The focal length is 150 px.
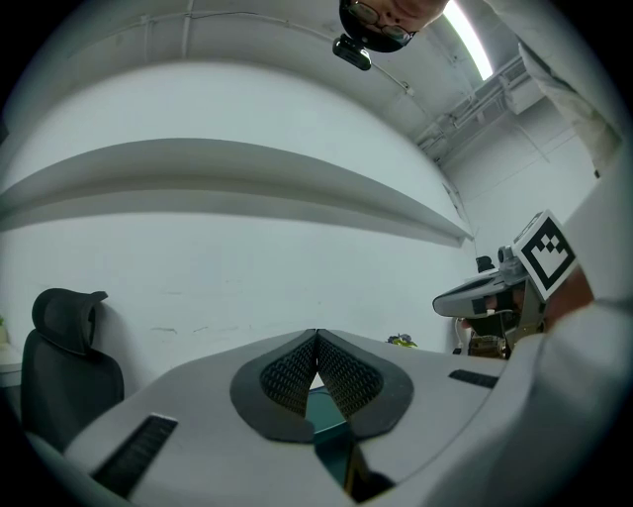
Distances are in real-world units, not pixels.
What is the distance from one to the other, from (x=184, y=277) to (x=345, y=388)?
46.0 centimetres

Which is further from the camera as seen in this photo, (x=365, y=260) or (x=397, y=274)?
(x=397, y=274)

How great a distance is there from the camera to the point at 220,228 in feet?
1.36

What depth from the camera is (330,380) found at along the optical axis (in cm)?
8.3

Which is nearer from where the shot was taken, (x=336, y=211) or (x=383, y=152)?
(x=336, y=211)

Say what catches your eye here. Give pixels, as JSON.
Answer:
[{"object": "green box", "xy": [326, 411]}]

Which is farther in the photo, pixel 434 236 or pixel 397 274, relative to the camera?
pixel 434 236

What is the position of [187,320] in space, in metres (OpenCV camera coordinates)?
(-0.339, 0.172, 0.302)

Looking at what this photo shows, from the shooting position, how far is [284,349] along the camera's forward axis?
0.256 feet

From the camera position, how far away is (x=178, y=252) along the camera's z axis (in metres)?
0.34

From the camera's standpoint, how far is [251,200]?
1.599 feet

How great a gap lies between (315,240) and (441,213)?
111.6 cm

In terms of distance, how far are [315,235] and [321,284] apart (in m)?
0.19

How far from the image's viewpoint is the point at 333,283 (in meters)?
0.53

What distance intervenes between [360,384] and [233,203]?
0.55m

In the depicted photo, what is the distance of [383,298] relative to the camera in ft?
2.00

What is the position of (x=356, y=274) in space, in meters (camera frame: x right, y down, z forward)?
(0.161, 0.079, 0.583)

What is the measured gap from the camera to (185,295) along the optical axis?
31.8 centimetres
